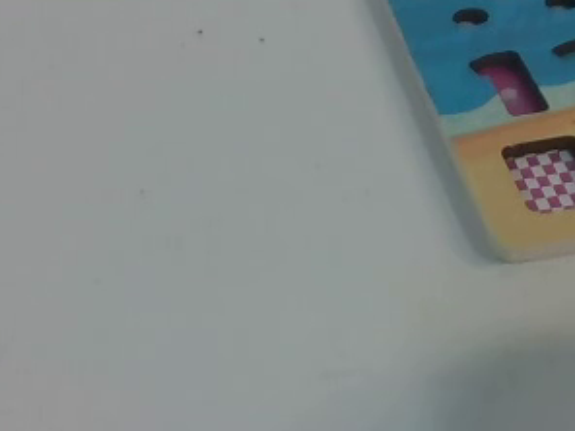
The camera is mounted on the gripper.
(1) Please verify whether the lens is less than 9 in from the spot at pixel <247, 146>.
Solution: No.
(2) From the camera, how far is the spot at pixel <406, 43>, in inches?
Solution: 16.4 in.
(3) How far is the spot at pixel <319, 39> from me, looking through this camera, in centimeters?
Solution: 43.2 cm.
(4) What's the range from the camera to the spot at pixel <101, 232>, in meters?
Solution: 0.349 m.
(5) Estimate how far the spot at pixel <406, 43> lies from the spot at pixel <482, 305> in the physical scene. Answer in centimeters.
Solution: 13.6 cm.
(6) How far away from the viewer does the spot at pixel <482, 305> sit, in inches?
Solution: 12.2 in.
